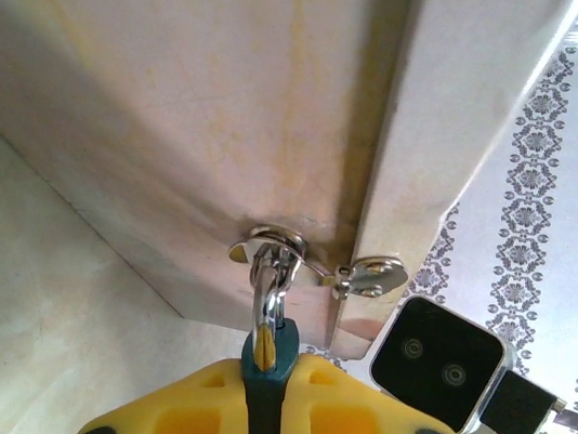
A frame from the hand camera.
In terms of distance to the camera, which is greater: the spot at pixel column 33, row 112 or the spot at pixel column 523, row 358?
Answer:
The spot at pixel column 523, row 358
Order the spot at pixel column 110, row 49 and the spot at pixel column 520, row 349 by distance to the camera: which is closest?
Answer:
The spot at pixel column 110, row 49
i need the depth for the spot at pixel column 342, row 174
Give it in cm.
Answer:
7.4 cm
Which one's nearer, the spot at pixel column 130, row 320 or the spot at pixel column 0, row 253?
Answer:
The spot at pixel column 0, row 253
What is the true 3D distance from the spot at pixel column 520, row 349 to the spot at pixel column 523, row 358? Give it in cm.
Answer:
1.5 cm
